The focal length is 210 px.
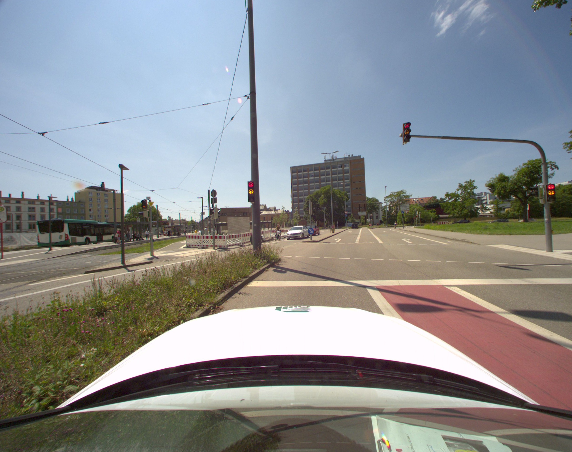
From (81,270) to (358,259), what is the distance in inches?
477

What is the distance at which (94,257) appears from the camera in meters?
14.9

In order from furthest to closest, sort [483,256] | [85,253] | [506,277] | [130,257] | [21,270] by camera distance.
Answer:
[85,253], [130,257], [21,270], [483,256], [506,277]

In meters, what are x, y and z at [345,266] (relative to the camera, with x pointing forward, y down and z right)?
(7.77, 1.50, 2.03)

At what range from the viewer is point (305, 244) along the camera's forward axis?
1680 centimetres

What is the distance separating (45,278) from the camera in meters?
7.85

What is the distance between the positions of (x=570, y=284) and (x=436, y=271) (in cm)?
263

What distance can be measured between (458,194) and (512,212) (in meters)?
15.7

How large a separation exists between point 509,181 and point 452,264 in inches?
1859

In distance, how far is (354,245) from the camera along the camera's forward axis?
15188 millimetres

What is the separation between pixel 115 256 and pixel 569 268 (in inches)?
882

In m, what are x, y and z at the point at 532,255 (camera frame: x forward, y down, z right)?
(9.36, 1.34, 10.62)

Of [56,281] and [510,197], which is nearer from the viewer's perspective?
[56,281]

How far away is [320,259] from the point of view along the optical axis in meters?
9.50

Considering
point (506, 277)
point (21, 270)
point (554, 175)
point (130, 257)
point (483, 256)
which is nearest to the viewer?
point (506, 277)

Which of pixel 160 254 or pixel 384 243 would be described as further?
pixel 384 243

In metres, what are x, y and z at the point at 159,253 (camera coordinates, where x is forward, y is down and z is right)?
(15.26, 2.00, -9.32)

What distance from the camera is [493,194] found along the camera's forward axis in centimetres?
4175

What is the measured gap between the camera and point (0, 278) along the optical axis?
8.21 meters

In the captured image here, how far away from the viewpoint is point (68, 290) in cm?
579

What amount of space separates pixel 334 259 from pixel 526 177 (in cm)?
4830

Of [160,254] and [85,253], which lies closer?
[160,254]

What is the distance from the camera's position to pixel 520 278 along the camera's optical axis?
5.67 m
